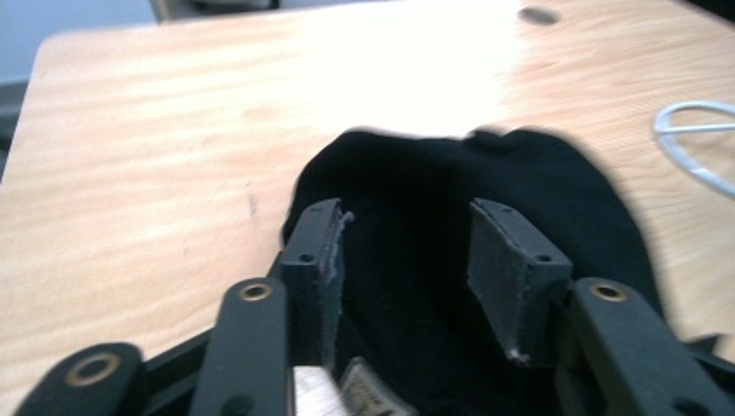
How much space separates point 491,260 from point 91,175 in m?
0.274

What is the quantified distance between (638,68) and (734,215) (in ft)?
0.684

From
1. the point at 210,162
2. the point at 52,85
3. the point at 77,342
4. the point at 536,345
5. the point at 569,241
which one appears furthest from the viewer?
the point at 52,85

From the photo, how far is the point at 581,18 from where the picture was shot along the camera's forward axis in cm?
48.0

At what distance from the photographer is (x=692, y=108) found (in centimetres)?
35.7

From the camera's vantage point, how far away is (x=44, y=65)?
1.086 ft

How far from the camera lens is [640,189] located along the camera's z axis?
0.281 metres

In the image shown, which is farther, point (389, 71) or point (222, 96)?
point (389, 71)

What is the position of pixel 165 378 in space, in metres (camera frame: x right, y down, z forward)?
(-0.033, 0.028, 0.061)

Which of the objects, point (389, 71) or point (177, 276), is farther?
point (389, 71)

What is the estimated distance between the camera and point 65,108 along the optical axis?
29.6cm

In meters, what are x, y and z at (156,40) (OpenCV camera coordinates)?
(-0.210, -0.167, 0.372)

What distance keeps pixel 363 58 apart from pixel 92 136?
0.244 m

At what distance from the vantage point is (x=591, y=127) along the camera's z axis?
0.327 metres

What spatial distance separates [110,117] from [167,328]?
0.639 feet

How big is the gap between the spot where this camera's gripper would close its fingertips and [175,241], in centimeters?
16.7

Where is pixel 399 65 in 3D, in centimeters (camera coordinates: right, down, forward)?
(3.1, -14.2, 37.2)

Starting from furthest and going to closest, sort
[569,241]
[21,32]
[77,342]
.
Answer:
[21,32]
[77,342]
[569,241]

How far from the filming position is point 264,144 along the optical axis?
11.20 inches

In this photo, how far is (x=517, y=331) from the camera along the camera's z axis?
0.250 ft

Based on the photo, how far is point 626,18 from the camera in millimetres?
490

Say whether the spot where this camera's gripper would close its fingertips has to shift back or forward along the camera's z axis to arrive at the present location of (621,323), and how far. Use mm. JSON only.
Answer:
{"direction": "back", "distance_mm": 55}

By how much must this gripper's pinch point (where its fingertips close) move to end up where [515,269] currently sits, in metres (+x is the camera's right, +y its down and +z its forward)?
(0.020, 0.005, -0.037)

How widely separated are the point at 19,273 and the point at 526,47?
0.474 meters

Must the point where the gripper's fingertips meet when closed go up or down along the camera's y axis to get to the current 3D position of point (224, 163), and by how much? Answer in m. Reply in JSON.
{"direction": "up", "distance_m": 0.039}

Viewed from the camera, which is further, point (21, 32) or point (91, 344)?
point (21, 32)

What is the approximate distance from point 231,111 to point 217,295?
0.545 feet
